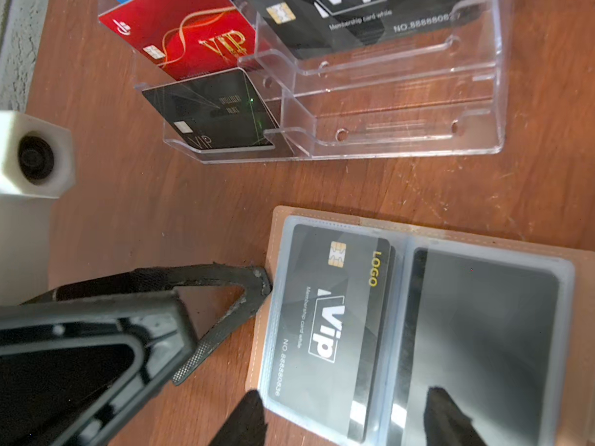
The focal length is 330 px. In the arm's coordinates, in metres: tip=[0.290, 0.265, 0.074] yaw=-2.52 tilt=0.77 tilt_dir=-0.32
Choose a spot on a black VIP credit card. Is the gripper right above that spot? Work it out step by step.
Black VIP credit card: pixel (330, 320)
Spot straight below the gripper: (405, 358)
Error right in the image ~ -0.037 m
Error up in the image ~ 0.013 m
Image right, in the arm's axes = (cos(yaw), sin(yaw)) = (cos(-2.52), sin(-2.52)) = (-0.813, -0.582)
Image up, in the arm's axes = (-sin(yaw), cos(yaw)) = (0.582, -0.813)
Move = error right * image right + error up * image up = -0.037 * (-0.813, -0.582) + 0.013 * (0.582, -0.813) = (0.038, 0.011) m
Target = tip + move = (0.290, 0.265) + (0.038, 0.011) = (0.328, 0.276) m
Length of the move = sqrt(0.038**2 + 0.011**2) = 0.040 m
Lined up (within 0.02 m)? 0.040 >= 0.02, so no
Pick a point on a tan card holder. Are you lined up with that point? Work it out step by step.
Tan card holder: pixel (589, 289)
Spot straight below the gripper: (405, 358)
Error right in the image ~ 0.069 m
Error up in the image ~ 0.029 m
Image right, in the arm's axes = (cos(yaw), sin(yaw)) = (cos(-2.52), sin(-2.52)) = (-0.813, -0.582)
Image up, in the arm's axes = (-sin(yaw), cos(yaw)) = (0.582, -0.813)
Move = error right * image right + error up * image up = 0.069 * (-0.813, -0.582) + 0.029 * (0.582, -0.813) = (-0.039, -0.064) m
Target = tip + move = (0.290, 0.265) + (-0.039, -0.064) = (0.251, 0.201) m
Length of the move = sqrt((-0.039)**2 + (-0.064)**2) = 0.075 m
Lined up (within 0.02 m)? 0.075 >= 0.02, so no
